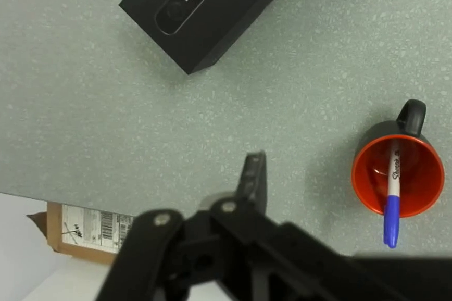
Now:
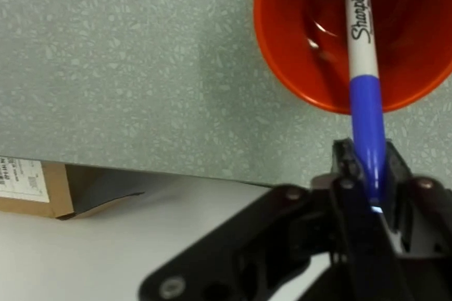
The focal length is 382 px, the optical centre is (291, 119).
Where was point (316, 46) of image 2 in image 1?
[373, 180]
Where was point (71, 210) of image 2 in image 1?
hidden
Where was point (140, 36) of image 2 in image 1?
[275, 164]
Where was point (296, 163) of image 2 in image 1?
[353, 241]
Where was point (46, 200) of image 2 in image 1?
hidden
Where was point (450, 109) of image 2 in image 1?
[442, 215]
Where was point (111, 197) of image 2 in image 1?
hidden
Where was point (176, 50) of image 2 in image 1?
[292, 172]
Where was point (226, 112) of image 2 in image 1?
[315, 208]
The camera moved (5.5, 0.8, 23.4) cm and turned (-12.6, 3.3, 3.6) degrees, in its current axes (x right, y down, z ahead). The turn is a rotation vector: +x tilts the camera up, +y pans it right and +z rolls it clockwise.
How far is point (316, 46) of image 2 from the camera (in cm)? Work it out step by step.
Same point in image 1: (373, 180)
Lens distortion: small
Without the rotation = (373, 180) rotated by (12.6, -3.3, -3.6) degrees = (350, 91)
Parallax in y = 91 - 46 = 45 px
Pixels from centre = 91 - 119 = -28 px
Depth = (focal length * move down - pixels from centre * move ahead) / parallax = (382 * 0.8 - (-28) * 23.4) / 45 = (305.6 - (-655.2)) / 45 = 960.8 / 45 = 21.4 cm
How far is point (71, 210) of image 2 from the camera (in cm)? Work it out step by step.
Same point in image 1: hidden, so can't triangulate
Depth ≈ 59.1 cm
